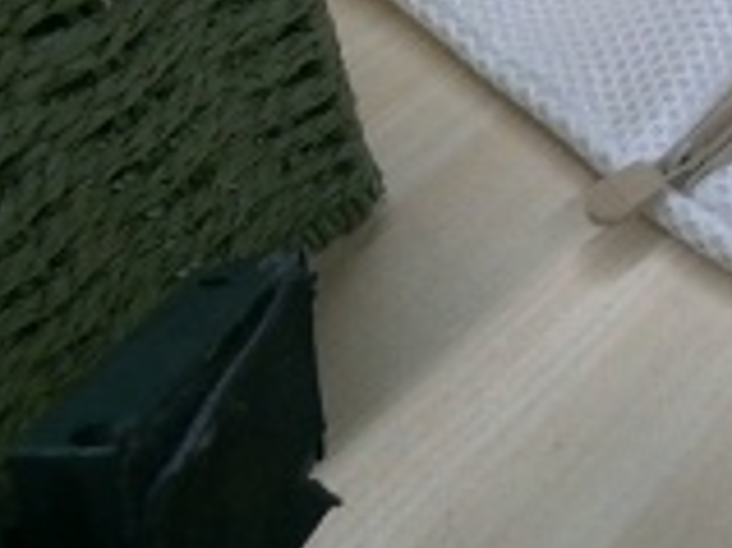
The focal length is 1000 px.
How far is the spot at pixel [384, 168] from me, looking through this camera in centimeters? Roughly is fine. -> It's 22cm away.
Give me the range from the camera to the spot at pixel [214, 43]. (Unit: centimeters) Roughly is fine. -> 16cm, roughly.
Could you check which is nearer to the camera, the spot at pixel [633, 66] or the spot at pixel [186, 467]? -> That's the spot at pixel [186, 467].
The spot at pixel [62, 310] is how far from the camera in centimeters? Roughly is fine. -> Close to 17cm.
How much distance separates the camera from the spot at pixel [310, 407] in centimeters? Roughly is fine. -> The camera is 10cm from the spot at pixel [310, 407].
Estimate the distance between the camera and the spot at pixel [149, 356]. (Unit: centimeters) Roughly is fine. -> 8cm, roughly.
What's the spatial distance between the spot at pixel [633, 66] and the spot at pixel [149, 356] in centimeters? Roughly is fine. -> 16cm
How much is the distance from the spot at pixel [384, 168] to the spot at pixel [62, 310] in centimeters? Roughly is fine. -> Estimated: 8cm.
